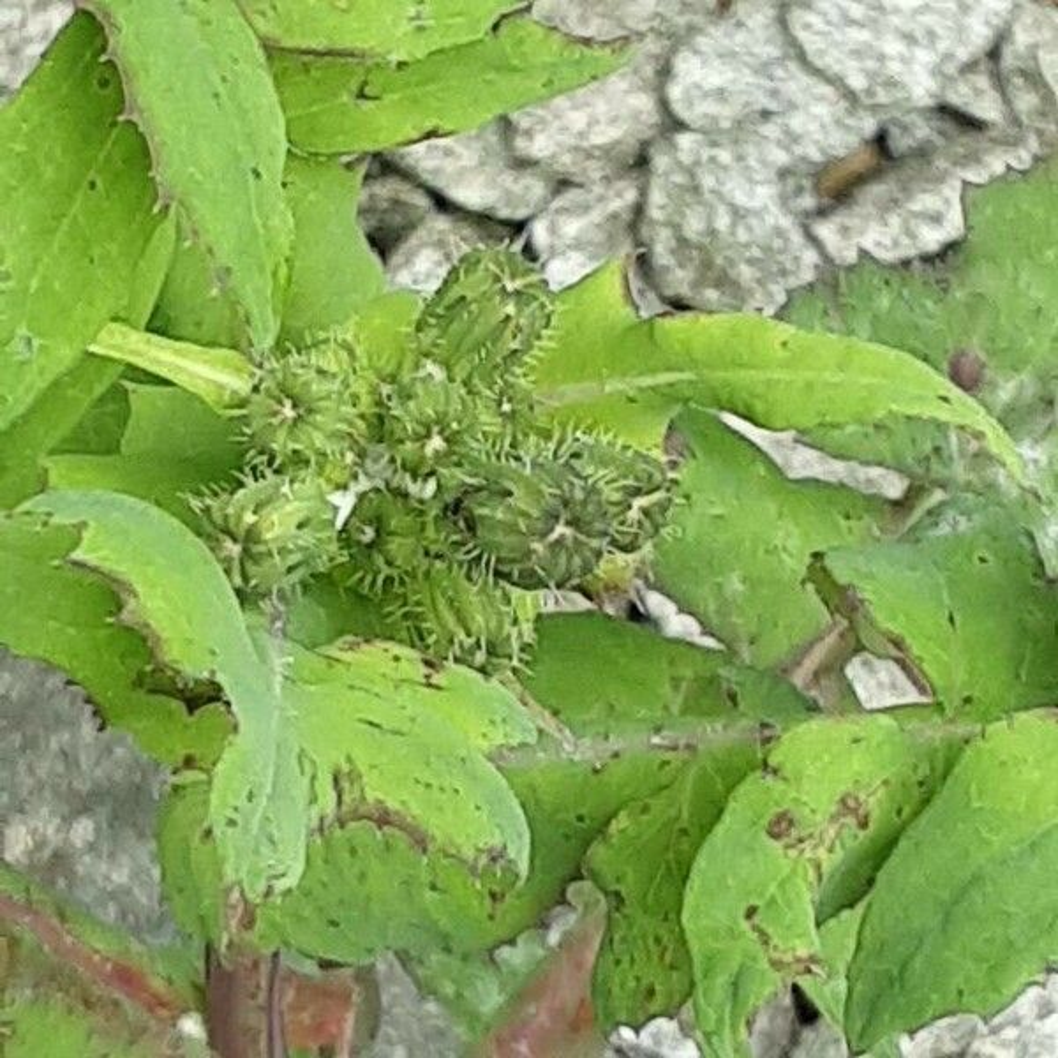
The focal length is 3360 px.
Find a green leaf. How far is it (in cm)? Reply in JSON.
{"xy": [734, 371], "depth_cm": 26.3}
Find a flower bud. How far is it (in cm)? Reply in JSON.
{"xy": [270, 533], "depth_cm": 23.9}
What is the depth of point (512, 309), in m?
0.252
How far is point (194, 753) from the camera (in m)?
0.253
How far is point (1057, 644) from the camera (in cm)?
26.6
